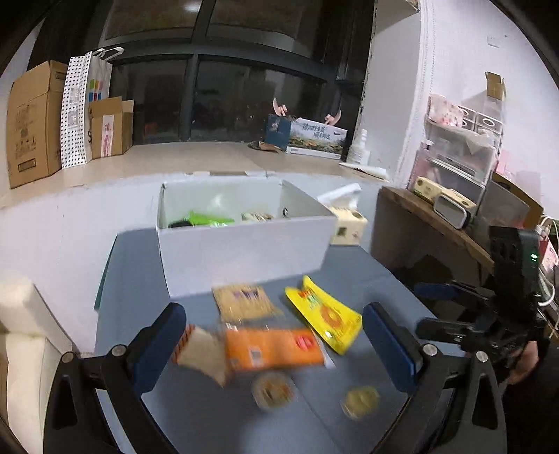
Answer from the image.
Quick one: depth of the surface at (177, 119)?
approximately 77.7 centimetres

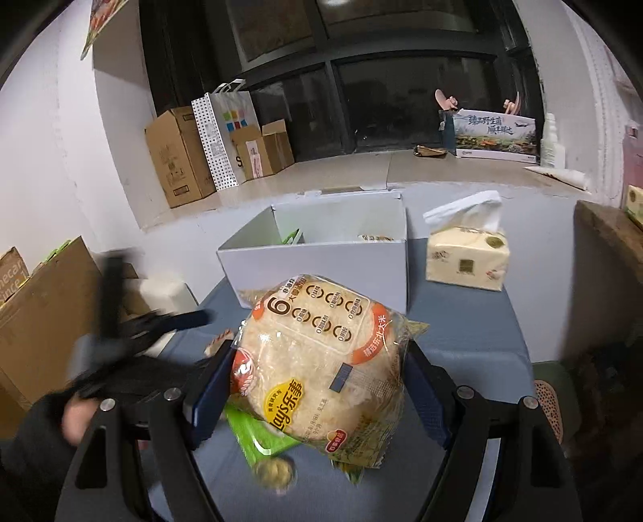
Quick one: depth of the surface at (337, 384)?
approximately 9.5 centimetres

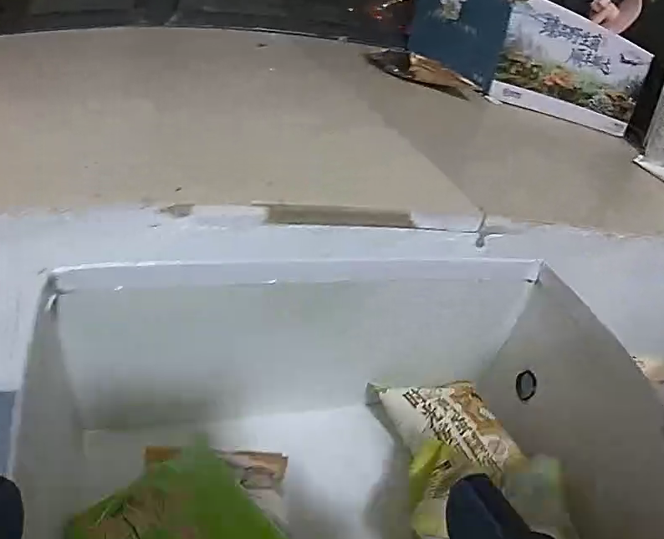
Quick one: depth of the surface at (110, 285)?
approximately 21.9 centimetres

